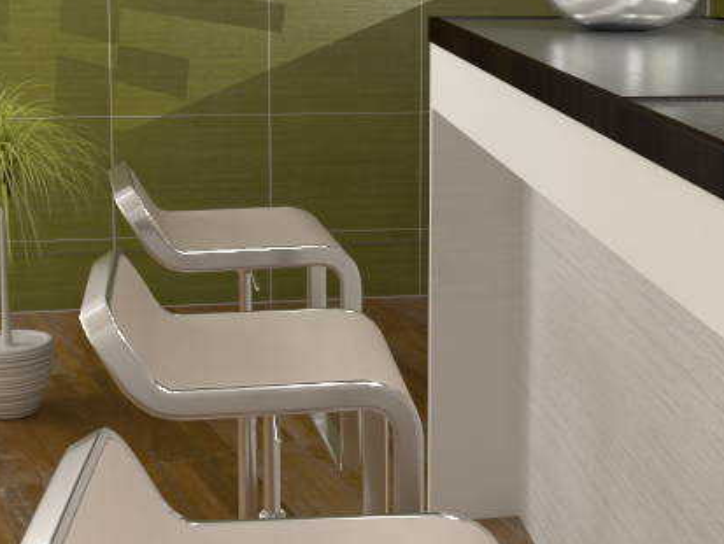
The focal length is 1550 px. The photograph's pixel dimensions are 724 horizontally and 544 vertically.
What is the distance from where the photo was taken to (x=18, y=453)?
4.08m

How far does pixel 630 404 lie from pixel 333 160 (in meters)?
2.91

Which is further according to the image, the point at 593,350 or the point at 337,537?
the point at 593,350

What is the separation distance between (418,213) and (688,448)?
10.6 ft

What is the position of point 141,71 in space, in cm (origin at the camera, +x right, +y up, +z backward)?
(-73, 67, -529)

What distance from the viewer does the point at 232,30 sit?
5291mm

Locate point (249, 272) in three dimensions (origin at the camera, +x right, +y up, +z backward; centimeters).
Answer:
(-22, 0, -311)

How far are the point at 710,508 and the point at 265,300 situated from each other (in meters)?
3.39

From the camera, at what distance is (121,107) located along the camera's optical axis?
5310mm

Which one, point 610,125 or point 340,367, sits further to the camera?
point 340,367

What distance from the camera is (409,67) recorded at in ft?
17.7

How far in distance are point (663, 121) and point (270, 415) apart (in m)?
0.70

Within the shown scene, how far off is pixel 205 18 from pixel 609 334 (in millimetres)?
2865

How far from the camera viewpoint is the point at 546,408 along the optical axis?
3.27 meters

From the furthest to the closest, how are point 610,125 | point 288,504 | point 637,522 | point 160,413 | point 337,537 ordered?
point 288,504 > point 637,522 > point 160,413 > point 610,125 > point 337,537

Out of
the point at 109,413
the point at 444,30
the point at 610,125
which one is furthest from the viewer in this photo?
the point at 109,413

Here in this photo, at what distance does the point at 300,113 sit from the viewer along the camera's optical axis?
538 cm

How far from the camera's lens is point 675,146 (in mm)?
1661

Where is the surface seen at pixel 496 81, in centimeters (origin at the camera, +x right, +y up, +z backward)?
(23, 32, -264)

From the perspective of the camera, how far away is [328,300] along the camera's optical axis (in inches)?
218

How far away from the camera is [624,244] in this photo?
1.90 m

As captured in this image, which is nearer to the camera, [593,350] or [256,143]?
[593,350]

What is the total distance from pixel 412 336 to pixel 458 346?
5.23 ft
